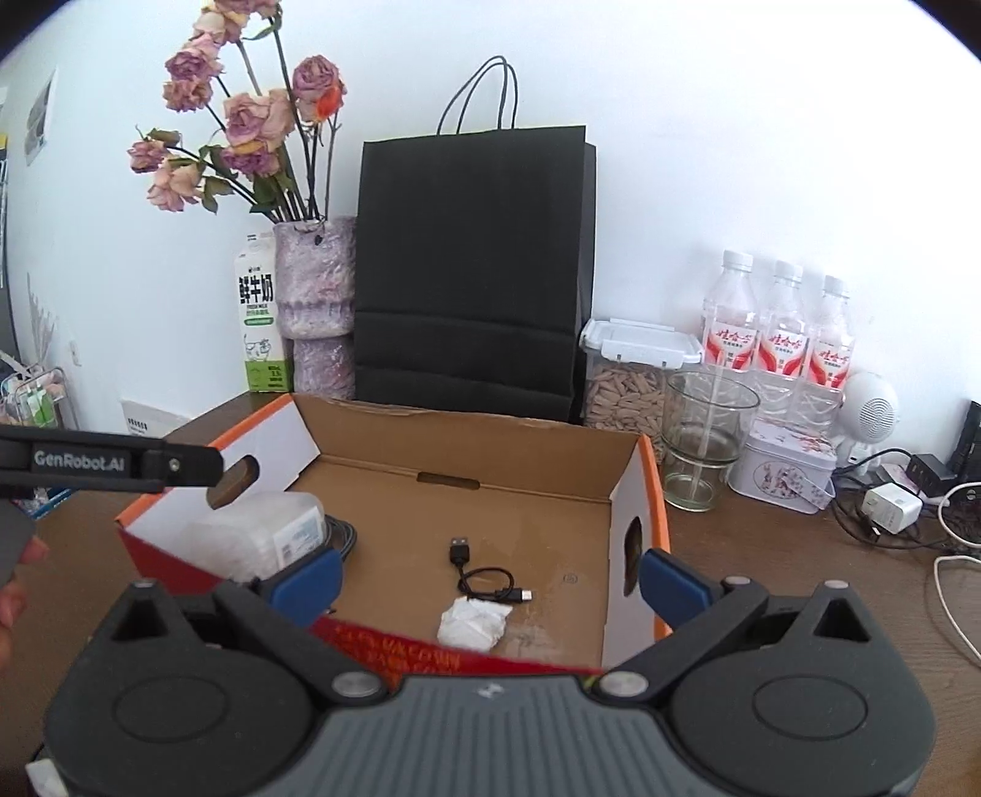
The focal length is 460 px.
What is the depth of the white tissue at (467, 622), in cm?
25.9
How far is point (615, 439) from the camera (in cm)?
36.5
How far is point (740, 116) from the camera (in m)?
0.355
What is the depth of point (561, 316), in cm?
41.7
